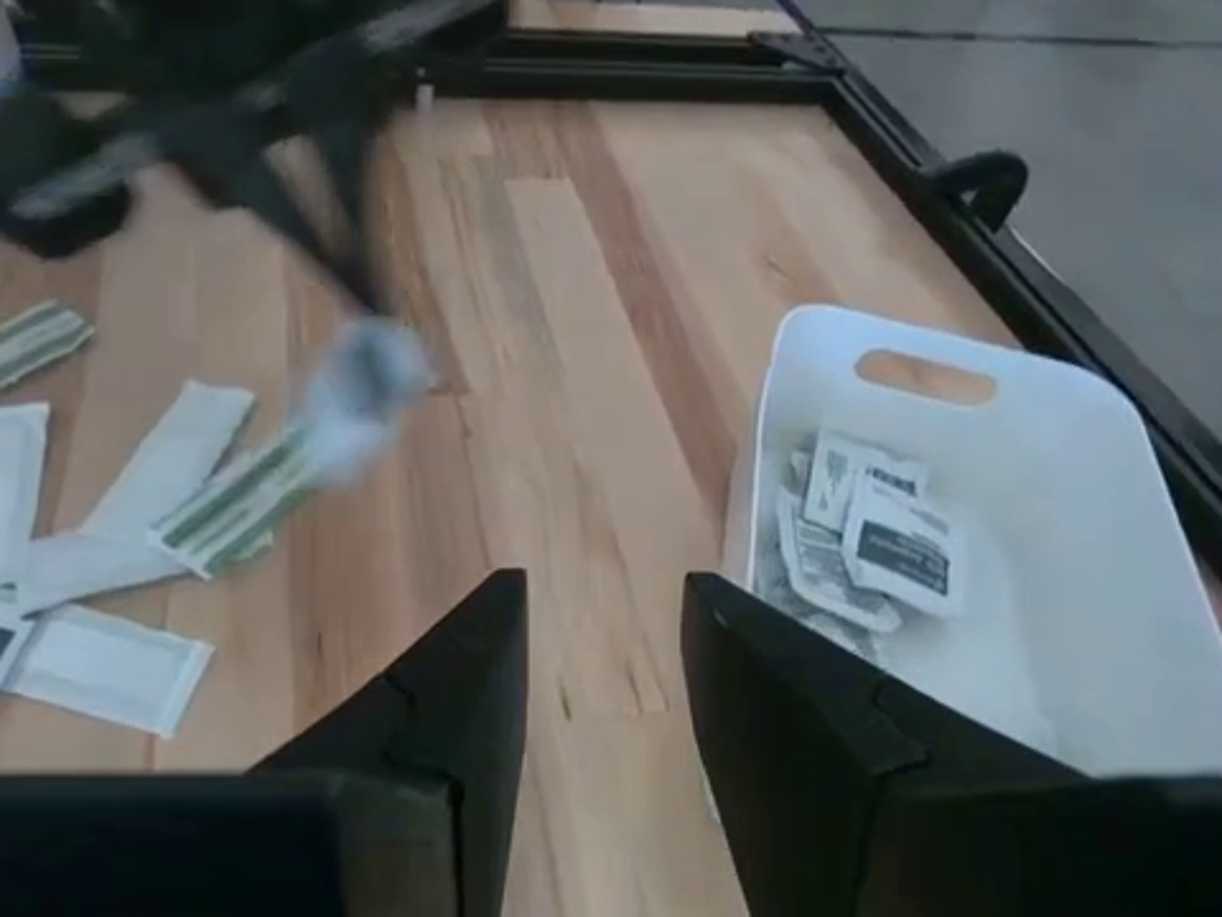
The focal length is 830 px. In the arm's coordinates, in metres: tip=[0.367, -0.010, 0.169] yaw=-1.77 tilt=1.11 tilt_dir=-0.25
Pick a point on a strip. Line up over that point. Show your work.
Strip: pixel (44, 334)
Spot straight below the gripper: below the image
Error right in the image ≈ -0.218 m
Error up in the image ≈ 0.230 m
Image right, in the arm's axes = (cos(yaw), sin(yaw)) = (cos(-1.77), sin(-1.77)) = (-0.198, -0.980)
Image up, in the arm's axes = (-sin(yaw), cos(yaw)) = (0.980, -0.198)
Move = error right × image right + error up × image up = -0.218 × (-0.198, -0.980) + 0.230 × (0.980, -0.198) = (0.269, 0.168) m
Target = tip + move = (0.367, -0.010) + (0.269, 0.168) = (0.636, 0.158) m
Length of the move = √(0.269² + 0.168²) = 0.317 m
Lined up before moving (within 0.02 m)? 0.317 ≥ 0.02, so no
